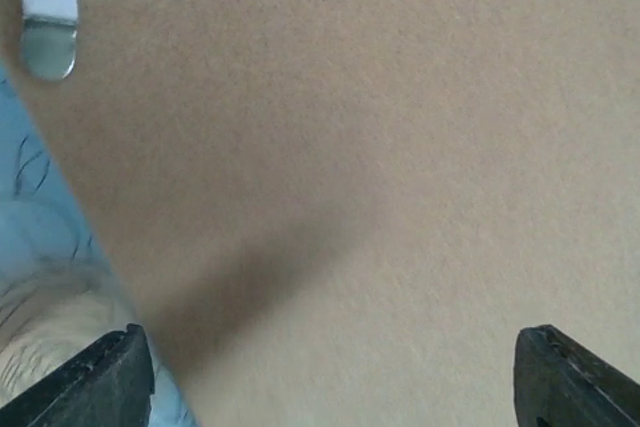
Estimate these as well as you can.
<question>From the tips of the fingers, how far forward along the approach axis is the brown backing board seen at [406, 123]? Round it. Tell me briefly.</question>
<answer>7 centimetres ahead.</answer>
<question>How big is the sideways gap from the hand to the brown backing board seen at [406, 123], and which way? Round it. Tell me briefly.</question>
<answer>Close to 2 centimetres right.</answer>
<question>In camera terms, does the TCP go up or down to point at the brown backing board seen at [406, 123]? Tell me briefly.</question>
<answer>Should be up.</answer>
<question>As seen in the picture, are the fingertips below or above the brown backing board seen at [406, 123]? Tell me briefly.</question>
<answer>In the picture, the fingertips are below the brown backing board seen at [406, 123].</answer>
